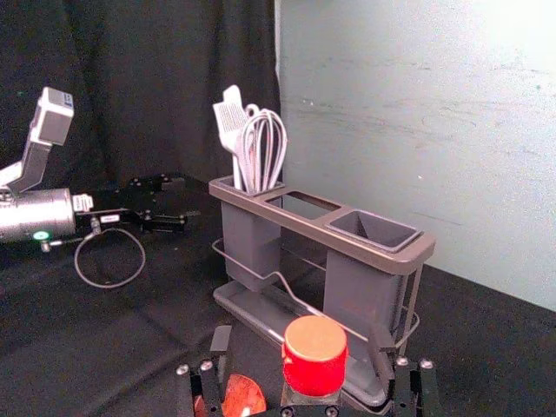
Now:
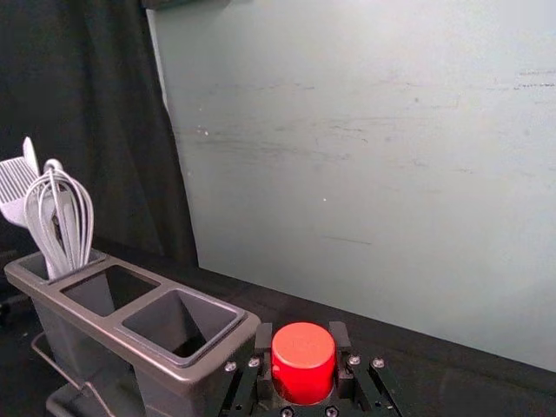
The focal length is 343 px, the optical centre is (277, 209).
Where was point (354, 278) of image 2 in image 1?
[436, 255]
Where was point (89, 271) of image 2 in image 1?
[277, 192]
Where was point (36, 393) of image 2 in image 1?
[199, 288]
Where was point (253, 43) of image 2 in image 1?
[374, 21]
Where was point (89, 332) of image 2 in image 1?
[300, 229]
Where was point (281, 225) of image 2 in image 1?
[370, 197]
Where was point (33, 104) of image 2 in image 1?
[172, 64]
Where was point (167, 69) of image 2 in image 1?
[283, 40]
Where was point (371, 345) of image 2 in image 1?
[472, 299]
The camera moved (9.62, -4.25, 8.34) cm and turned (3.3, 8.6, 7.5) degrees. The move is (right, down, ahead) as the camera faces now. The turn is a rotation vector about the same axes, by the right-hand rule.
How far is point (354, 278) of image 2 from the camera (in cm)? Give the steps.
In image 1: (436, 255)
Lens distortion: small
Corrected for the turn = (436, 255) rotated by (-3.3, -8.6, -7.5) degrees = (384, 255)
Parallax in x = 384 - 354 = 30 px
Pixels from centre = 384 - 277 = 107 px
Depth = (focal length × move right - pixels from centre × move ahead) / parallax = (343 × 9.62 - 107 × 8.34) / 30 = (3299.66 - 892.38) / 30 = 2407.28 / 30 = 80.2 cm
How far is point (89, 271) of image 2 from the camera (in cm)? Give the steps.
In image 1: (277, 192)
Lens distortion: small
Corrected for the turn = (277, 192) rotated by (-3.3, -8.6, -7.5) degrees = (224, 215)
Parallax in x = 224 - 89 = 135 px
Pixels from centre = 224 - 277 = -53 px
Depth = (focal length × move right - pixels from centre × move ahead) / parallax = (343 × 9.62 - (-53) × 8.34) / 135 = (3299.66 - (-442.02)) / 135 = 3741.68 / 135 = 27.7 cm
